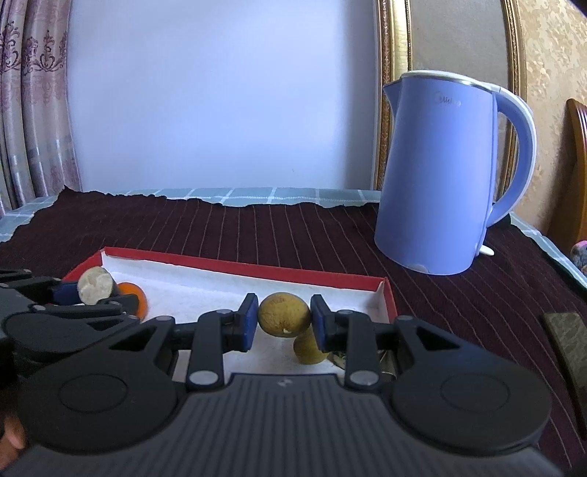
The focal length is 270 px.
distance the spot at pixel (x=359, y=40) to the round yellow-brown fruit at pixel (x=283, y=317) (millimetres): 747
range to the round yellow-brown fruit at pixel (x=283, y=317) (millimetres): 127
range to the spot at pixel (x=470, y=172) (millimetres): 249
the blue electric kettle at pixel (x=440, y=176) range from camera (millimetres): 261
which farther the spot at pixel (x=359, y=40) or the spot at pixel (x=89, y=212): spot at pixel (x=359, y=40)
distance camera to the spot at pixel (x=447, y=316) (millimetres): 224
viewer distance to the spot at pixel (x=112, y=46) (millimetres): 696
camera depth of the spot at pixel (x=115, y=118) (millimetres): 827
